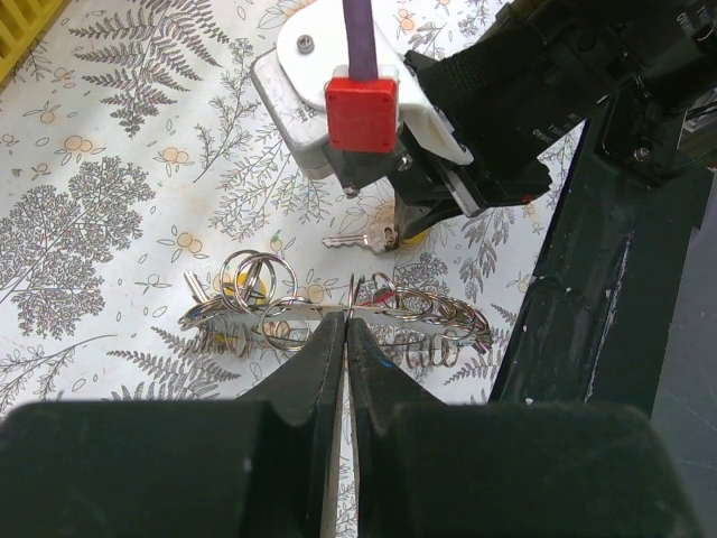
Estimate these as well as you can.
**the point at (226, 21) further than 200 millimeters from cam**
Yes.

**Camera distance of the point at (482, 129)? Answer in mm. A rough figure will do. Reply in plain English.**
I'd say 183 millimeters.

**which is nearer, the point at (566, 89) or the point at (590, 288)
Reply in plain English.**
The point at (566, 89) is in front.

